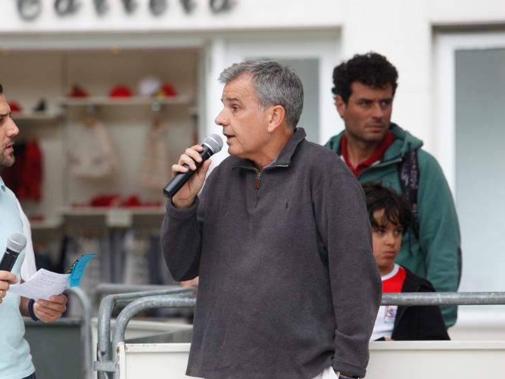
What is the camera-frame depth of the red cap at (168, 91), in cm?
2167.4
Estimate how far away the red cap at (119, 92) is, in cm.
2174.8
